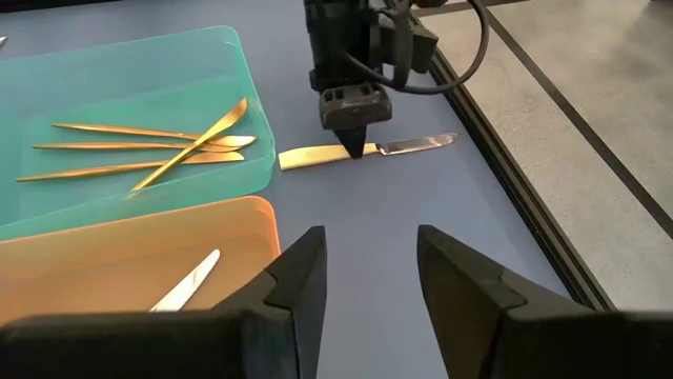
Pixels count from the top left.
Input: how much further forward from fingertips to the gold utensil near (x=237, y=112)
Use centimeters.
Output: 31.2 cm.
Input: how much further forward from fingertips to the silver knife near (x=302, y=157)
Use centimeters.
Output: 27.6 cm.
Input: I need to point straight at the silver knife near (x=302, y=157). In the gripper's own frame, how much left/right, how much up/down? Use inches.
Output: Left 1.9 in / down 1.8 in.
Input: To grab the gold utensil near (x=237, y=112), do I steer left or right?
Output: Left.
